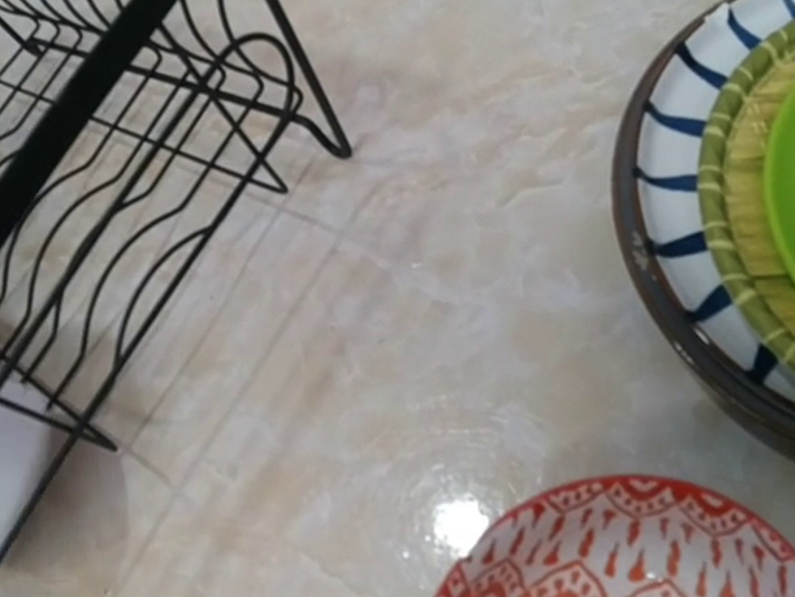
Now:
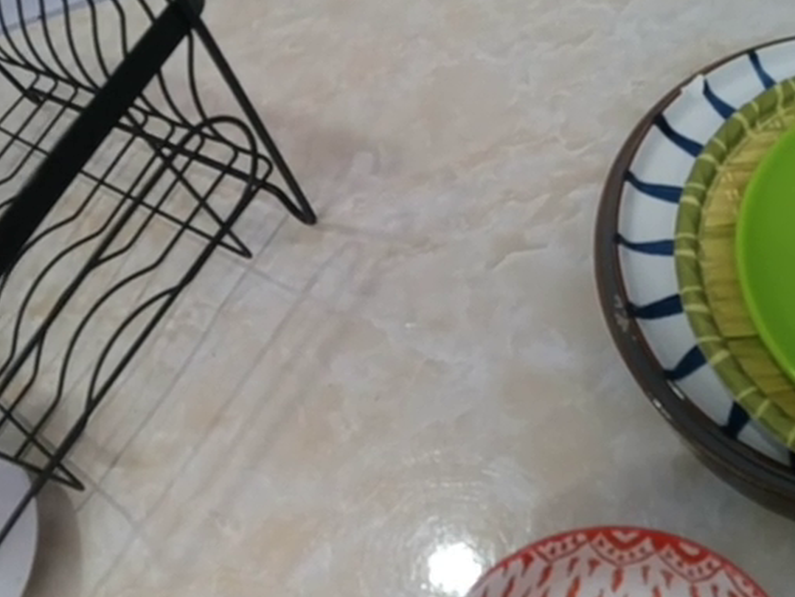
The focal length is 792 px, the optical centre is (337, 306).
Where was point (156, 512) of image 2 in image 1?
[150, 460]
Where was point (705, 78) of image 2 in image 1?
[730, 7]
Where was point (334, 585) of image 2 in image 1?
[334, 536]
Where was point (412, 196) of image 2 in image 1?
[419, 131]
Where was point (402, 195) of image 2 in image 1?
[410, 130]
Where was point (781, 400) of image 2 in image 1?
out of view
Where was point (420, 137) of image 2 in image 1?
[428, 71]
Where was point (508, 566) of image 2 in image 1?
[518, 517]
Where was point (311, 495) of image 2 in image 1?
[311, 442]
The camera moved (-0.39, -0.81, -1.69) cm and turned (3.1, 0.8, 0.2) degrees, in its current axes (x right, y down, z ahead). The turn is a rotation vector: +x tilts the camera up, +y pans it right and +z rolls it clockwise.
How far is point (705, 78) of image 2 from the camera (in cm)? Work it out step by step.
Match in image 1: (730, 7)
Lens distortion: too large to triangulate
Estimated depth ≈ 31.6 cm
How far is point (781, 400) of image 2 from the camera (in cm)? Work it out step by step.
Match in image 1: out of view, so can't triangulate
Estimated depth ≈ 23.9 cm
